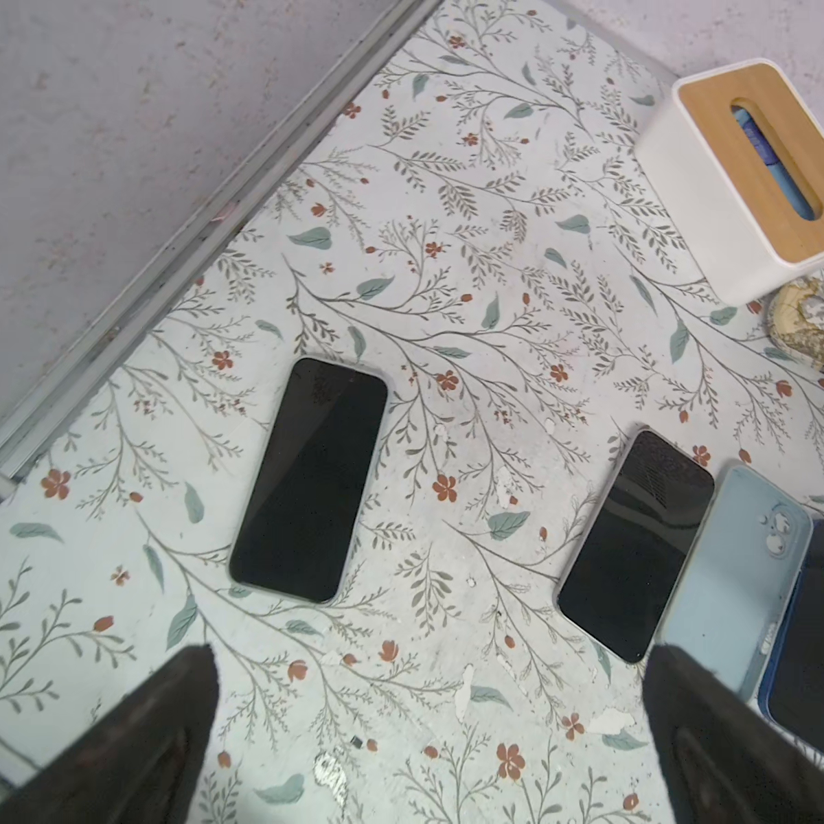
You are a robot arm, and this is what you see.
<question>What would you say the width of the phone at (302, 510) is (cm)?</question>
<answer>6.8 cm</answer>
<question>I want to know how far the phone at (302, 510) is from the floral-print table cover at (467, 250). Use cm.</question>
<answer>22.9 cm</answer>
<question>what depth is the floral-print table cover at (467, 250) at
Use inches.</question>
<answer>14.9 in</answer>
